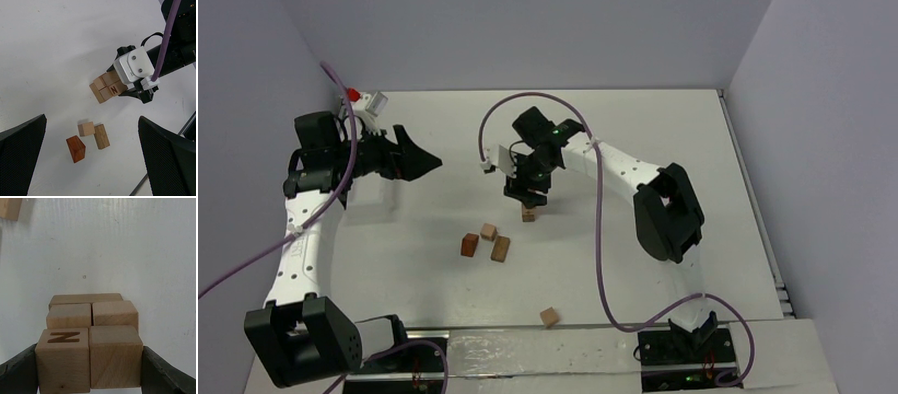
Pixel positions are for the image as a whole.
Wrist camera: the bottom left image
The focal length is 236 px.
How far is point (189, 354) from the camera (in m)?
0.237
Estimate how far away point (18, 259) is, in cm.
19.8
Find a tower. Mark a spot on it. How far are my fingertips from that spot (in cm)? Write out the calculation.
Where the fingertips would meet: pixel (90, 350), depth ≈ 14.9 cm
Tower: pixel (112, 313), depth ≈ 15.7 cm
Ahead = object depth - fingertip depth = 15.7 - 14.9 = 0.8 cm
Right of the fingertips ≈ 1.4 cm
Down from the fingertips ≈ -2.3 cm
Distance = √(ahead² + right² + down²) = √(0.8² + 1.4² + (-2.3)²) = 2.8 cm
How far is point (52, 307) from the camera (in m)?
0.173
